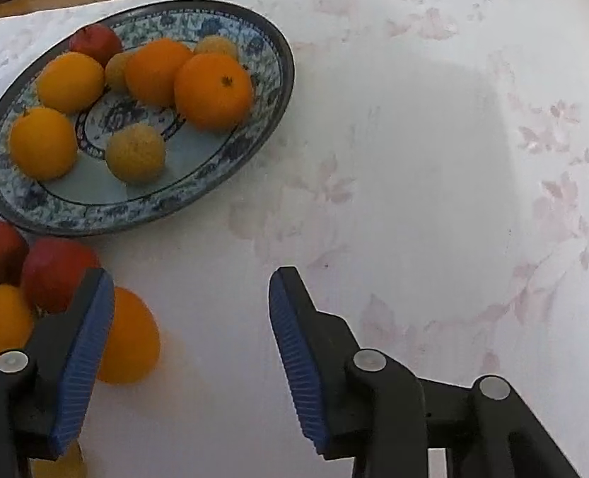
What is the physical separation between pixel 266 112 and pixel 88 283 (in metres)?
0.12

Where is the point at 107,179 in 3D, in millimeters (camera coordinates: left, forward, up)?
(85, 186, 27)

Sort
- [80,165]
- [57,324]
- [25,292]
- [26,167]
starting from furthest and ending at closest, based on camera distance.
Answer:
[80,165] > [26,167] > [25,292] > [57,324]

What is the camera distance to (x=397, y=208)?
17.1cm

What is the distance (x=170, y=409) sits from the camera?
0.452 feet

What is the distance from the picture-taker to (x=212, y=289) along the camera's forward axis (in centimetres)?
16.1

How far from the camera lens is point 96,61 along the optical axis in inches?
8.31

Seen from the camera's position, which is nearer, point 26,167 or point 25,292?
point 25,292

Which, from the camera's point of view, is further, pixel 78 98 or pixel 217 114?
pixel 78 98

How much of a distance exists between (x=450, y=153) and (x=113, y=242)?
0.493 ft

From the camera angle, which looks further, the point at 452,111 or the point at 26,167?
the point at 452,111

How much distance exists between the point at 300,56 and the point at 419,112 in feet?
0.25

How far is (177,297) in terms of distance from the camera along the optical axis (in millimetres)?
160

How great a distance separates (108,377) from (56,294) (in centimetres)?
3.7

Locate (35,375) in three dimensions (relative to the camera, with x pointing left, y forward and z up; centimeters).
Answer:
(4.8, 7.1, -2.9)

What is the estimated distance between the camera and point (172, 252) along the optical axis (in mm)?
170

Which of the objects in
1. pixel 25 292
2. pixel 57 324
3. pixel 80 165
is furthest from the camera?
pixel 80 165

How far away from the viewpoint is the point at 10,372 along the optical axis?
0.07 metres

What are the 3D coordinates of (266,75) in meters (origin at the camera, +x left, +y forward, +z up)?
(0.012, 0.203, 0.080)

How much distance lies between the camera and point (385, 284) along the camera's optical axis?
0.511 ft

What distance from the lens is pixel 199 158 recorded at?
187 millimetres

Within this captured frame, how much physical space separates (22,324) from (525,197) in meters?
0.20

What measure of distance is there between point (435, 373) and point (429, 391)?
2.32 inches
